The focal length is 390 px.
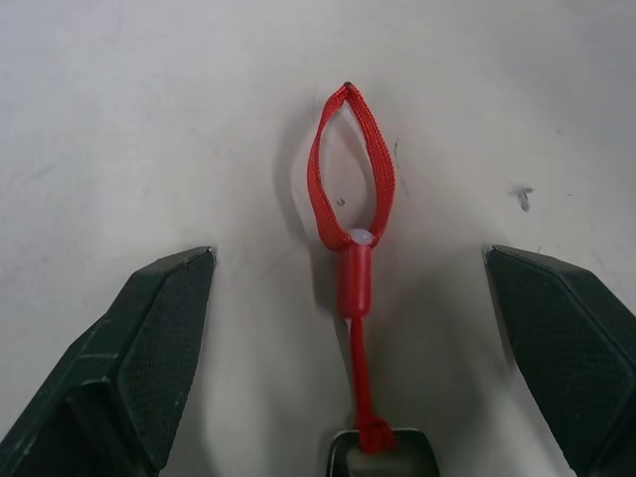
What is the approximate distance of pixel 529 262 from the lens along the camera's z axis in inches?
3.25

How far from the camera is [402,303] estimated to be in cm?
9.8

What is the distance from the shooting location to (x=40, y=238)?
10.5cm

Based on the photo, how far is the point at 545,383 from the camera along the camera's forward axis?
0.075m

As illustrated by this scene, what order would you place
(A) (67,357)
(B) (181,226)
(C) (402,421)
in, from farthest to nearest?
(B) (181,226), (C) (402,421), (A) (67,357)

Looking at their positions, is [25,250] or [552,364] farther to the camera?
[25,250]

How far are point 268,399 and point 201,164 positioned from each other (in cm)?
6.8

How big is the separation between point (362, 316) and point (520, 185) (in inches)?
2.53

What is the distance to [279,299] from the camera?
9.9 centimetres

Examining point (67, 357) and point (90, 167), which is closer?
point (67, 357)

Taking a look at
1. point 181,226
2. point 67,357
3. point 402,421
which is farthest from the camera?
point 181,226

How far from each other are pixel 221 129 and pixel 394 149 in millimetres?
53

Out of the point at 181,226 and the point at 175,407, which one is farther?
the point at 181,226

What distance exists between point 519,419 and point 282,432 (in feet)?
0.176

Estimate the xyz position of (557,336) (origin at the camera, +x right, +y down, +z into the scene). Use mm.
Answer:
(44, 18, 71)

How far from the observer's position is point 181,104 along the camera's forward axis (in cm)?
12.4

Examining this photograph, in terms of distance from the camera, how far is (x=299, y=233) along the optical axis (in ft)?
0.348

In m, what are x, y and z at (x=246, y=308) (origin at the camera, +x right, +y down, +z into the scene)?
(-0.018, 0.017, 0.098)

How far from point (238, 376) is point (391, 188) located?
61 millimetres

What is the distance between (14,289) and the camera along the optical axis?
0.325ft

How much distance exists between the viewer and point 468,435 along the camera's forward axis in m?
0.086

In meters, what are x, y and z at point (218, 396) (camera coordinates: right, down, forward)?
(-0.023, 0.036, 0.090)

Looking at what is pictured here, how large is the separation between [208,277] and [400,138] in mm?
70
